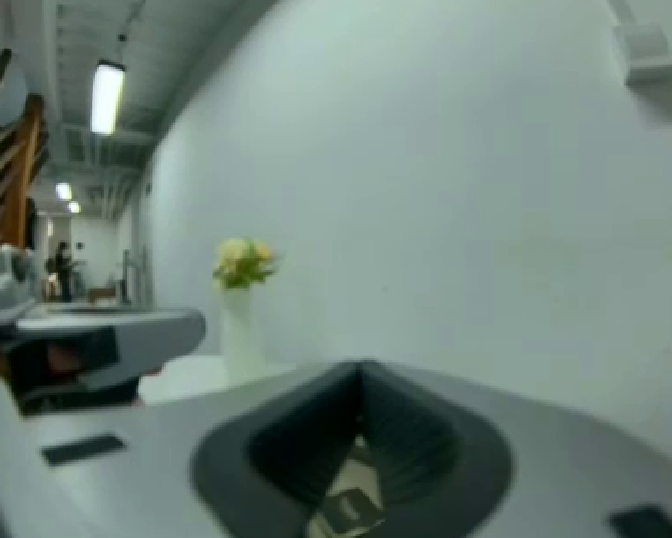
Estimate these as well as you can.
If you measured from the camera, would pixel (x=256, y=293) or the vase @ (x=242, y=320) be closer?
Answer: Should be the vase @ (x=242, y=320).
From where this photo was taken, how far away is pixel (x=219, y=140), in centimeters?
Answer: Approximately 115.2 cm.
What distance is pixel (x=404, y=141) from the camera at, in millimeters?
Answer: I'd estimate 493 mm.
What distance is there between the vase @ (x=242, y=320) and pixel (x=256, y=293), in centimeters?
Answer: About 36.4 cm, straight-line.
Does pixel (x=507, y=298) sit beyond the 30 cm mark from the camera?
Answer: Yep
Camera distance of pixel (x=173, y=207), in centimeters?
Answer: The camera is 173.2 cm from pixel (x=173, y=207).
